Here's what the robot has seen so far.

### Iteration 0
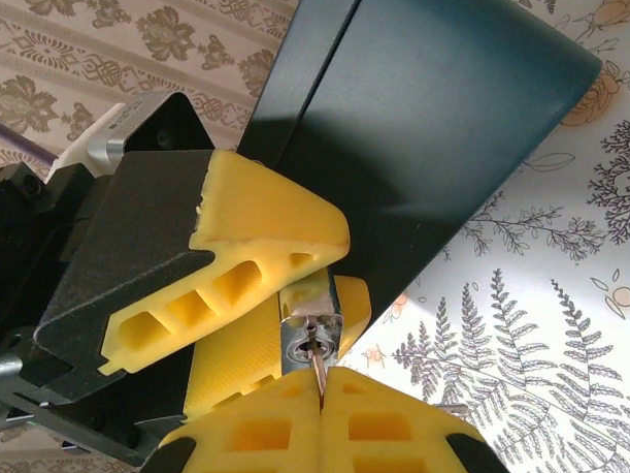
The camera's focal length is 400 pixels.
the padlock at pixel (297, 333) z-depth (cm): 9.6
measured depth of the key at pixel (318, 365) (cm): 9.2
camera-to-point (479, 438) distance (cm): 6.2
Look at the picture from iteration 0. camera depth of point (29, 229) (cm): 10.5

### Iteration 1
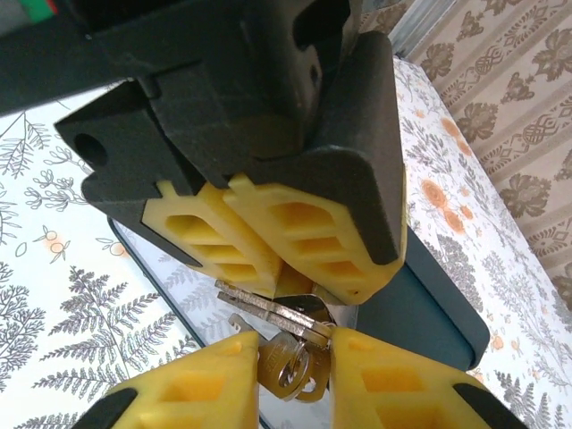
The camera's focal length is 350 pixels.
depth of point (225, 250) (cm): 8.2
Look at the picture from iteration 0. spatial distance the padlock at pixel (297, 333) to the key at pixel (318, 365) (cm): 0.9

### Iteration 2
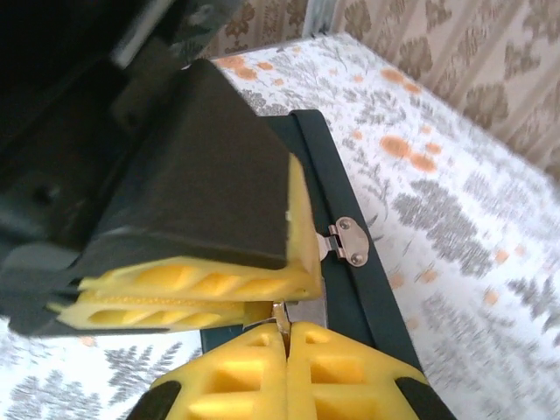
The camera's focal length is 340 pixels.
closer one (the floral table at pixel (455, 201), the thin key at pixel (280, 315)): thin key
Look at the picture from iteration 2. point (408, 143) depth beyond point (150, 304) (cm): 38.2
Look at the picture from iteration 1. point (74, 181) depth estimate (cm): 23.6
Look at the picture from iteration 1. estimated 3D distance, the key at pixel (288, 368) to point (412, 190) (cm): 36.9
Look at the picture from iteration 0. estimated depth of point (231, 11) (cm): 54.6
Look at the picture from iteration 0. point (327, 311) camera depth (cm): 9.4
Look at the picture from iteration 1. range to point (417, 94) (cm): 56.3
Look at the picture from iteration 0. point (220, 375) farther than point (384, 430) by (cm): 4.3
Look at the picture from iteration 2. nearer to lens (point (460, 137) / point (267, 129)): point (267, 129)
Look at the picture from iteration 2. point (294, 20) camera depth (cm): 65.7
